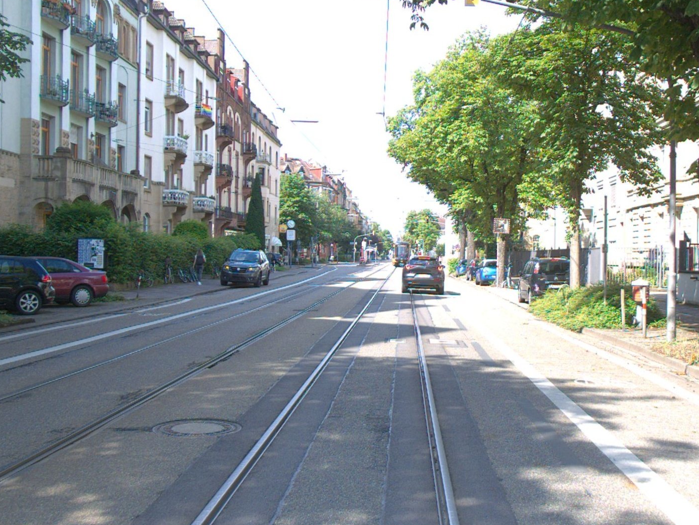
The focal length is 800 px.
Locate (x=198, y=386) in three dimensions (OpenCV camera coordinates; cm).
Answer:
(-176, 137, 949)

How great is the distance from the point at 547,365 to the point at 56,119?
3238 cm

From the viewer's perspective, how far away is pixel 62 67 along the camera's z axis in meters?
38.8

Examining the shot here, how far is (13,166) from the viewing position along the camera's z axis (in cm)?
3515

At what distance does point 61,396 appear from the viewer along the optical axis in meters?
8.82

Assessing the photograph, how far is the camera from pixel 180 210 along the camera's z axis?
57.9 meters

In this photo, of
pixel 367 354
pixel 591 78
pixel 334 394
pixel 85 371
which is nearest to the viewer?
pixel 334 394

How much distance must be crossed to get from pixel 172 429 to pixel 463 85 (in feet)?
116

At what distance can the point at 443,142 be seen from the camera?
40751 mm

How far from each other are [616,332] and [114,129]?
35.3m

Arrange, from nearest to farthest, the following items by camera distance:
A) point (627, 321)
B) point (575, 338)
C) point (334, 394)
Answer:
point (334, 394), point (575, 338), point (627, 321)

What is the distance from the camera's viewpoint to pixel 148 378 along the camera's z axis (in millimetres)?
10055

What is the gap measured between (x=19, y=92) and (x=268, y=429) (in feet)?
107

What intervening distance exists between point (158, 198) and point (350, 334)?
41.3 metres

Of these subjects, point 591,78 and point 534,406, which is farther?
point 591,78

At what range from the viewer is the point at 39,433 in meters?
7.12

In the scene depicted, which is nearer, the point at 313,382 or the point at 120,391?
the point at 120,391

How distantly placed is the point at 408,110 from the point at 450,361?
163 ft

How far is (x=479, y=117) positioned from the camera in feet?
128

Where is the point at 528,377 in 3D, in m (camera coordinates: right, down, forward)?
(2.37, 1.45, 10.58)

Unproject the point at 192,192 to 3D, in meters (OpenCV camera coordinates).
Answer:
(-12.08, -5.18, 62.71)

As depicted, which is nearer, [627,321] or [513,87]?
[627,321]

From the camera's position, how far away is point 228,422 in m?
7.56
